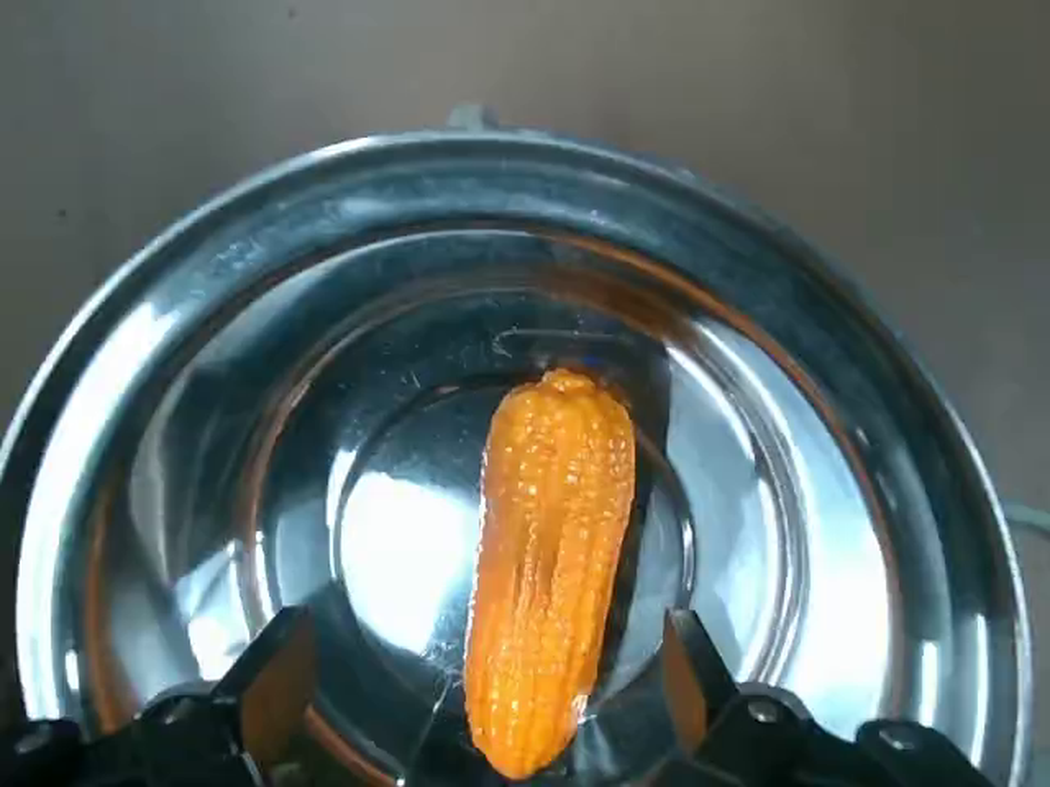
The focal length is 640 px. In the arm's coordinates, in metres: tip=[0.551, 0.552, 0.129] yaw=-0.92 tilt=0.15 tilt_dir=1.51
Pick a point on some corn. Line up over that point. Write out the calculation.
Corn: pixel (548, 541)
Going straight down, the gripper lands at: (510, 580)
Gap right in the picture ≈ 0.011 m
Gap up in the picture ≈ 0.012 m
Picture right, in the arm's axes = (cos(yaw), sin(yaw)) = (cos(-0.92), sin(-0.92)) = (0.606, -0.796)
Picture up, in the arm's axes = (-sin(yaw), cos(yaw)) = (0.796, 0.606)
Move = gap right · picture right + gap up · picture up = 0.011 · (0.606, -0.796) + 0.012 · (0.796, 0.606) = (0.016, -0.001) m
New position = tip + move = (0.551, 0.552) + (0.016, -0.001) = (0.567, 0.551) m
Distance to move = √(0.016² + (-0.001)²) = 0.016 m
Lined up already (within 0.02 m)? 0.016 < 0.02, so yes
